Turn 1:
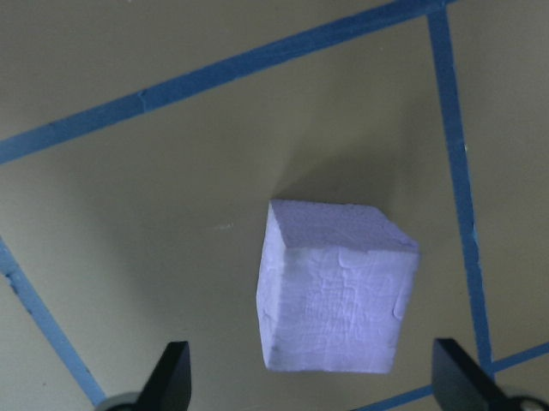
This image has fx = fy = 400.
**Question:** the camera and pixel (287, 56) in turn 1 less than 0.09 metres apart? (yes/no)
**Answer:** no

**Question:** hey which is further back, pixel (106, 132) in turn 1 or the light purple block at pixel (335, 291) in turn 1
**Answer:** pixel (106, 132) in turn 1

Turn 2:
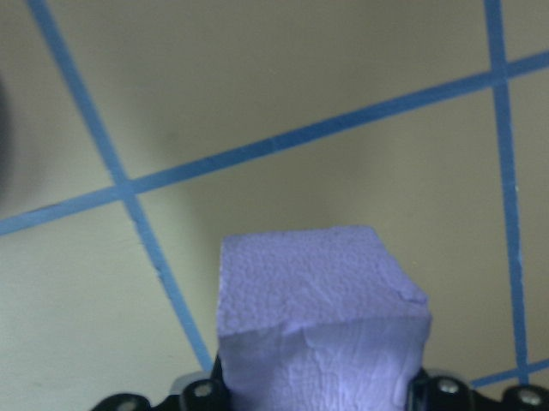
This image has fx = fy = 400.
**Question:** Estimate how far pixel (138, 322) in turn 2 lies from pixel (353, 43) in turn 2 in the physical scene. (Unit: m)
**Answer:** 0.234

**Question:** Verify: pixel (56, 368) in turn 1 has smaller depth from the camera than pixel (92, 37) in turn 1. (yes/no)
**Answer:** no

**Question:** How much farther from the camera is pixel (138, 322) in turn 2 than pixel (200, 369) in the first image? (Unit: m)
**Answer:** 0.042

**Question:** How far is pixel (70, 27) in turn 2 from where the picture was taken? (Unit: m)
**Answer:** 0.212

